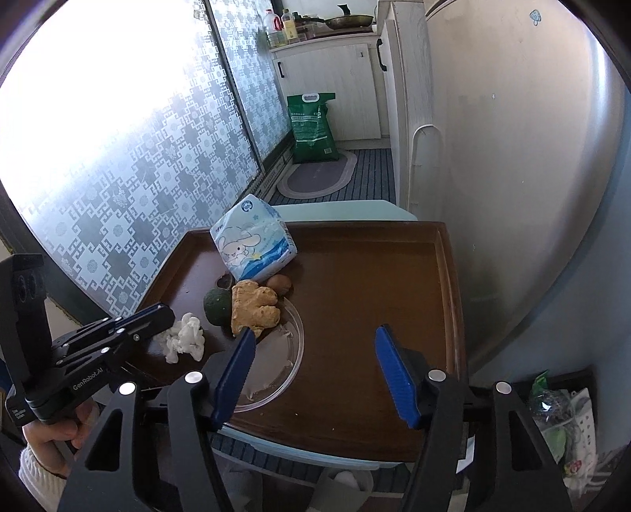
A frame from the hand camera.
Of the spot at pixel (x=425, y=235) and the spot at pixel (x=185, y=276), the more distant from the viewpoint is the spot at pixel (x=185, y=276).
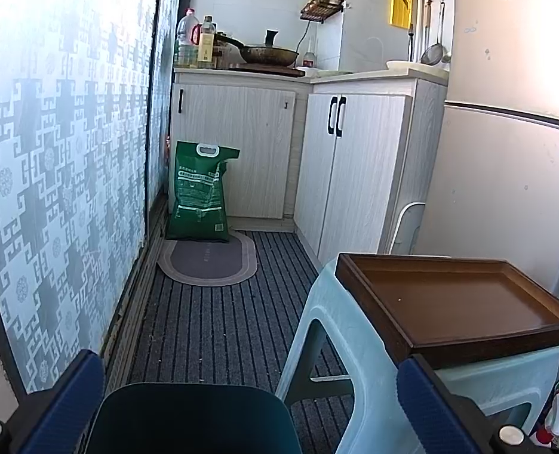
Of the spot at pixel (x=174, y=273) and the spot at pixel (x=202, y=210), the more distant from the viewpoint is the spot at pixel (x=202, y=210).
